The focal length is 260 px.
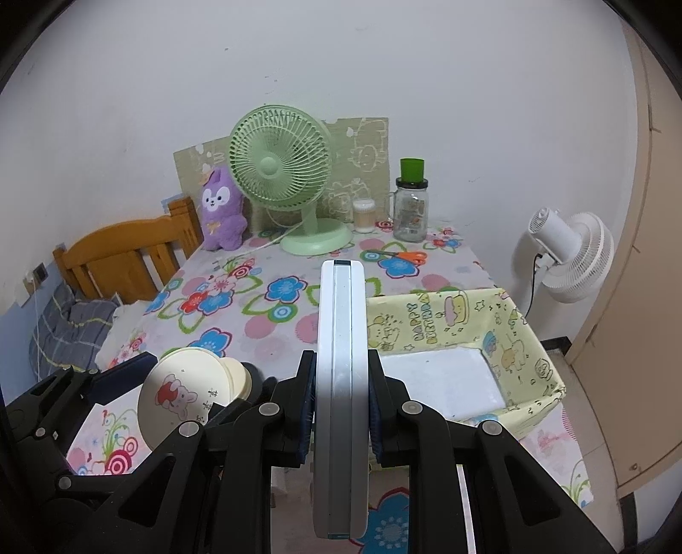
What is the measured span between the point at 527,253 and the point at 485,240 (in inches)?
7.82

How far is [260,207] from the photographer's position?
0.679m

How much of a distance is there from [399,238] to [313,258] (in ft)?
0.666

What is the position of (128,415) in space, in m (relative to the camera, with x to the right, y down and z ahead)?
(-0.303, 0.179, 0.256)

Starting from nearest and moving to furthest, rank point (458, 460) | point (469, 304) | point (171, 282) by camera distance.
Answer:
point (458, 460) < point (469, 304) < point (171, 282)

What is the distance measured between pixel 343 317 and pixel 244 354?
29.0 centimetres

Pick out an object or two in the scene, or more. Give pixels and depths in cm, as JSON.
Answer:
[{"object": "remote control", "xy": [341, 341], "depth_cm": 10.3}]

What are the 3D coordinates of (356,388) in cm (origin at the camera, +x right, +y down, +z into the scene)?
(0.6, 3.6, 9.3)

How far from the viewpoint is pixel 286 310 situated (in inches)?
16.57

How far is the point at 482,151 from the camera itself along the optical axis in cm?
55.5

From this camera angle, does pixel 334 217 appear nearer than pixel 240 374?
No

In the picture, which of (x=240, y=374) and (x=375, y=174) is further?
(x=375, y=174)

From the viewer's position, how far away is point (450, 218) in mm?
680

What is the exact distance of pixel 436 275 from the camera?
46.7cm

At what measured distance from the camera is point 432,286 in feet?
1.442

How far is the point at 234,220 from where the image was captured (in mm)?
602

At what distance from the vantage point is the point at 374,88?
1.591ft

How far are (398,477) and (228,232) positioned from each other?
615 millimetres
